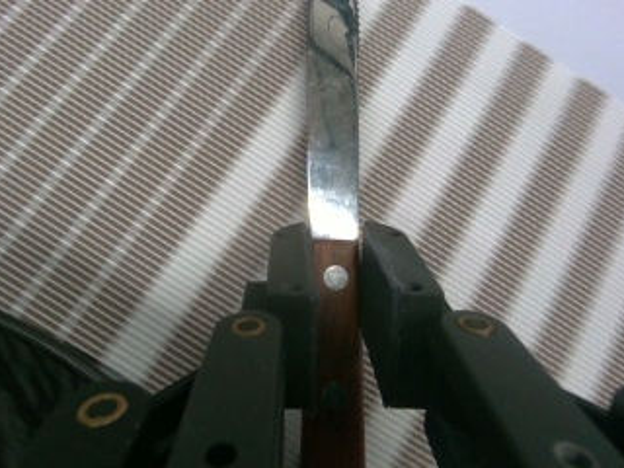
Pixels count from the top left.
Prompt: Need depth of the spot at column 119, row 133 from the camera. I need it in metres. Roughly is fine.
Response: 0.11 meters.

Prompt: For this image, determine the depth of the striped placemat at column 77, row 147. I need it in metres. Roughly is fine.
Response: 0.11 meters.

Prompt: the knife at column 332, row 184 or the spot at column 231, row 61 nearer to camera
Response: The knife at column 332, row 184.

Prompt: How far back from the lens is the spot at column 447, row 139? I need it in metres. Roughly is fine.
Response: 0.13 meters.

Prompt: Estimate the distance between the camera and the spot at column 548, row 312. I need it in metres. Roughly is fine.
Response: 0.13 meters.

Prompt: Using depth, how far is the striped placemat at column 77, row 147 from the spot at column 155, row 256? I need it in metres. Roughly is fine.
Response: 0.04 meters.

Prompt: How far away does the spot at column 367, row 363 sit from the point where this was shot? I need it in metres. Roughly is fine.
Response: 0.10 meters.

Prompt: Estimate depth: the spot at column 155, row 256. I need it in metres. Roughly is fine.
Response: 0.11 meters.

